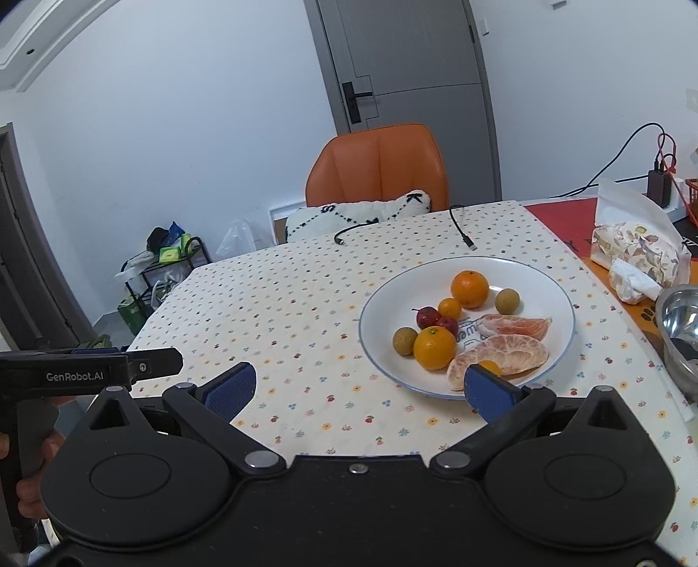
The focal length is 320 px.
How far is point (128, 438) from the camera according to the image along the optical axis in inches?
2.05

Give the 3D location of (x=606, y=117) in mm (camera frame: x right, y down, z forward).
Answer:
(759, -522, 675)

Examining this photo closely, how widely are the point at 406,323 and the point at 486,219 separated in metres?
0.313

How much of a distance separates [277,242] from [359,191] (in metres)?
0.927

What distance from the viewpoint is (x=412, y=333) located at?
0.298m

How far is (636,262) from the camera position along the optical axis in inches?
11.23

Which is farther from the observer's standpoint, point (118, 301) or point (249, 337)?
point (118, 301)

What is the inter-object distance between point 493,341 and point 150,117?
214.4 cm

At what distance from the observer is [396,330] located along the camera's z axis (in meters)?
0.307

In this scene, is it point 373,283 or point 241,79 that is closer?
point 373,283

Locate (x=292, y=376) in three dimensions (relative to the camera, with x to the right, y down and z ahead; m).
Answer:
(-0.068, 0.091, 0.322)

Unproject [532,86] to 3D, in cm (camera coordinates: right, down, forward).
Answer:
(73.0, -84.8, 103.1)

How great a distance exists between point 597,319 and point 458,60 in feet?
5.602

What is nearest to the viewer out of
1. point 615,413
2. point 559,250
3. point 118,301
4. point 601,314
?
point 615,413

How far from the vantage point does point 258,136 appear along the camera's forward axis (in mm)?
1612

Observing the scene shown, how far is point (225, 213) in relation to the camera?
6.007 ft

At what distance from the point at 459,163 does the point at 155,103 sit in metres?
1.853

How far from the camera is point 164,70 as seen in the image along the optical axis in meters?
1.345

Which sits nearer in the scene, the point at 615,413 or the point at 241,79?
the point at 615,413

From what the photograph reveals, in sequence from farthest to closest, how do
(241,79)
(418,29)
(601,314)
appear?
(241,79)
(418,29)
(601,314)

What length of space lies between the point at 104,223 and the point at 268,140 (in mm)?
1401

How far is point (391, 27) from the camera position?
4.273 ft

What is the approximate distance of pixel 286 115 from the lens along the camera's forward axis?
156.2 centimetres
